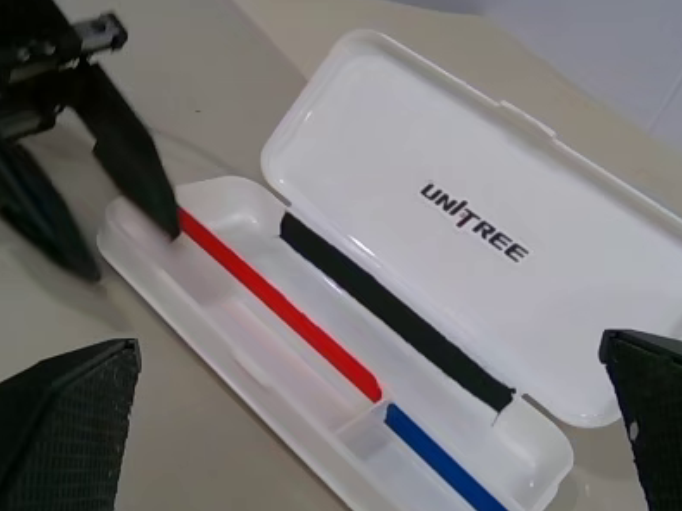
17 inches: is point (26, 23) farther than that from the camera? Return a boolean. false
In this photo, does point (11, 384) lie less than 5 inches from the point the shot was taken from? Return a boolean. true
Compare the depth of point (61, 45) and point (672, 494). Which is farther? point (61, 45)
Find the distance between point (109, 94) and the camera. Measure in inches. approximately 11.0 inches
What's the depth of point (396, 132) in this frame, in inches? approximately 12.6 inches
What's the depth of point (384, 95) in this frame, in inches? approximately 12.9 inches
